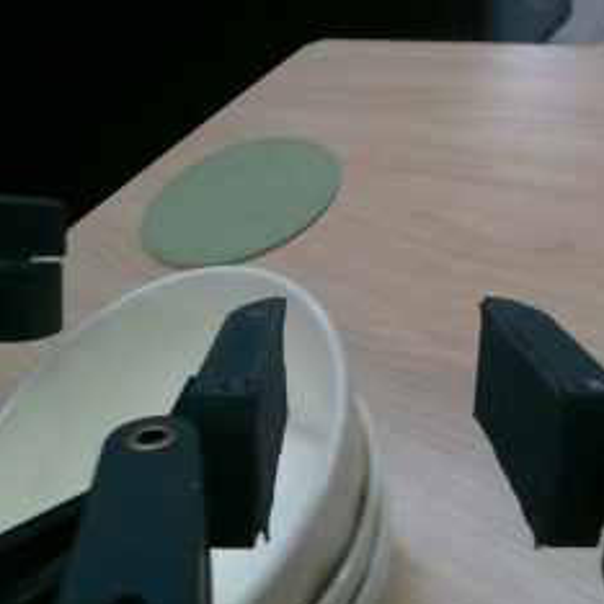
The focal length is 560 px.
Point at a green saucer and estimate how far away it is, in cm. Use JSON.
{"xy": [251, 194], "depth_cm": 42.8}
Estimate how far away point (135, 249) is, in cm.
42.3
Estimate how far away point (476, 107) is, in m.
0.445
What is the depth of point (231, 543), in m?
0.076
